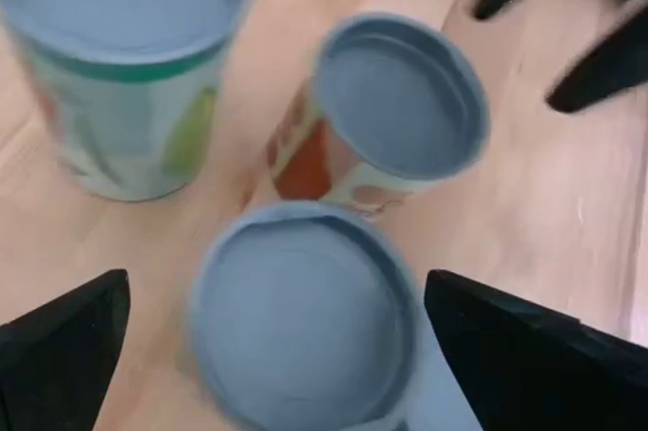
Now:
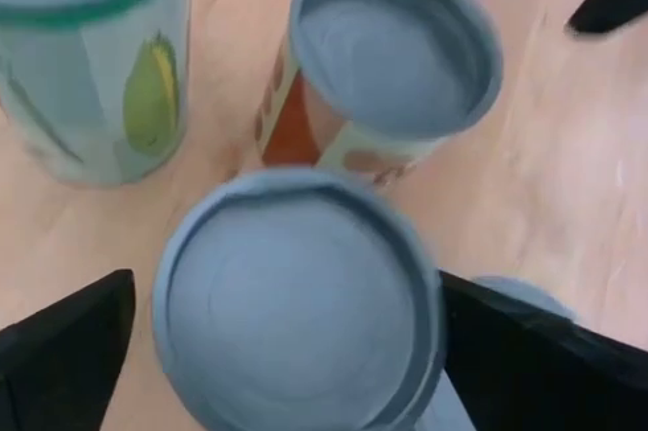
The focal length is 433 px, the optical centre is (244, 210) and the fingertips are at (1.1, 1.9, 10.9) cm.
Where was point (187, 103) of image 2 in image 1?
[212, 133]
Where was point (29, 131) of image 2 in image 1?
[77, 155]
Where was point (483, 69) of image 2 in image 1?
[474, 119]
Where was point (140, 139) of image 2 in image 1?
[175, 168]
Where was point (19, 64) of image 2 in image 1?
[88, 103]
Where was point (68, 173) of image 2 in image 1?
[101, 190]
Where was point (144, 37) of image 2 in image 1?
[197, 89]
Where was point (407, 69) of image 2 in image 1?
[411, 113]
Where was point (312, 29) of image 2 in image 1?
[335, 76]
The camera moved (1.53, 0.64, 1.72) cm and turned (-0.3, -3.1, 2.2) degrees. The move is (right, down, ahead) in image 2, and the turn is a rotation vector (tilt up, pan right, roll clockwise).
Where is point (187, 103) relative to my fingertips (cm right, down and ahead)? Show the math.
Same point in image 1: (212, 133)
Lens distortion: small
Without the rotation = (212, 133) rotated by (0.3, 3.1, -2.2) degrees = (232, 132)
Parallax in x = 232 - 187 = 45 px
Pixels from centre = 232 - 244 = -12 px
Depth = (focal length * move right - pixels from centre * move ahead) / parallax = (433 * 1.53 - (-12) * 1.72) / 45 = (662.49 - (-20.64)) / 45 = 683.13 / 45 = 15.2 cm
Right of the camera = (x - centre x) * depth / focal length = (187 - 244) * 15.2 / 433 = -2.0 cm
Down from the camera = (y - centre y) * depth / focal length = (103 - 210) * 15.2 / 433 = -3.8 cm
Offset = (right, down, depth) - fingertips = (-2.0, -3.8, 15.2) - (1.1, 1.9, 10.9) = (-3.1, -5.7, 4.3) cm
Between the fingers? no
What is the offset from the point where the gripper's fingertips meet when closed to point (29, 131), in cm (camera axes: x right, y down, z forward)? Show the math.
Same point in image 1: (77, 155)
Lens distortion: small
Without the rotation = (77, 155) rotated by (0.3, 3.1, -2.2) degrees = (101, 160)
Parallax in x = 101 - 29 = 72 px
Pixels from centre = 101 - 244 = -143 px
Depth = (focal length * move right - pixels from centre * move ahead) / parallax = (433 * 1.53 - (-143) * 1.72) / 72 = (662.49 - (-245.96)) / 72 = 908.45 / 72 = 12.6 cm
Right of the camera = (x - centre x) * depth / focal length = (29 - 244) * 12.6 / 433 = -6.3 cm
Down from the camera = (y - centre y) * depth / focal length = (131 - 210) * 12.6 / 433 = -2.3 cm
Offset = (right, down, depth) - fingertips = (-6.3, -2.3, 12.6) - (1.1, 1.9, 10.9) = (-7.4, -4.2, 1.7) cm
Between the fingers? no
